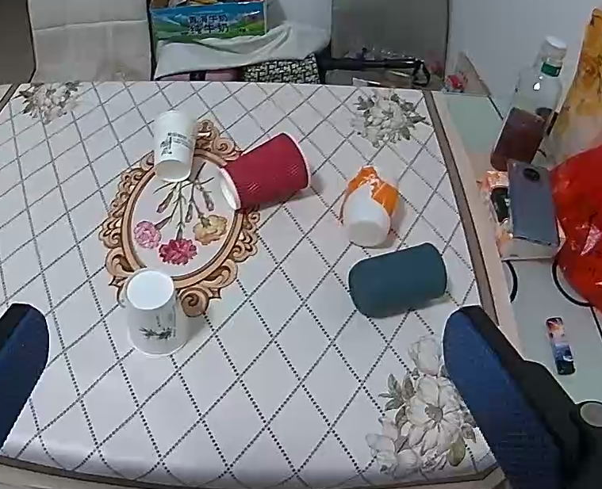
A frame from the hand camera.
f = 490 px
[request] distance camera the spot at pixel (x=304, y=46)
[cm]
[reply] 140
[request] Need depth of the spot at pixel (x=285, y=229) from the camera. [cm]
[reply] 67
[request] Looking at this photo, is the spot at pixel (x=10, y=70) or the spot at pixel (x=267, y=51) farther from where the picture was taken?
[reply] spot at pixel (x=10, y=70)
